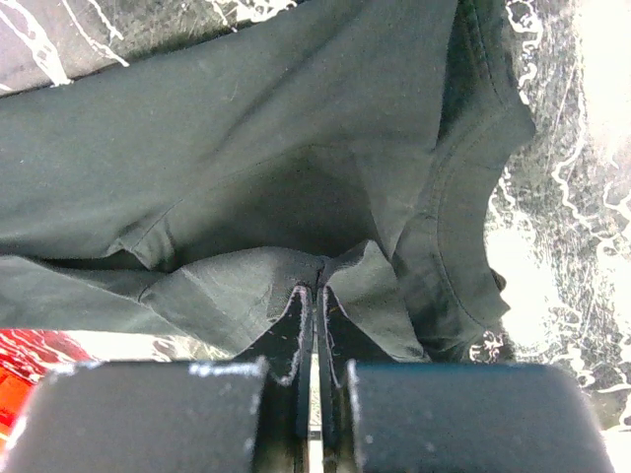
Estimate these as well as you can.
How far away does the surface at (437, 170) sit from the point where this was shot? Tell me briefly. The camera is separated from the surface at (437, 170) by 205 mm.
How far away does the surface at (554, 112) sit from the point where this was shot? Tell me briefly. The camera is separated from the surface at (554, 112) by 176 mm.
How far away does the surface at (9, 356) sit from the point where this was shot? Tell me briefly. The camera is separated from the surface at (9, 356) by 544 mm.
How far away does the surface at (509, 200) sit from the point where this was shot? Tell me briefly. The camera is separated from the surface at (509, 200) by 212 mm.
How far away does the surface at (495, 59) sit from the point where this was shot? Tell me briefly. The camera is separated from the surface at (495, 59) by 163 mm.
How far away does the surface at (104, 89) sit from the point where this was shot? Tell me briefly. The camera is separated from the surface at (104, 89) by 211 mm.
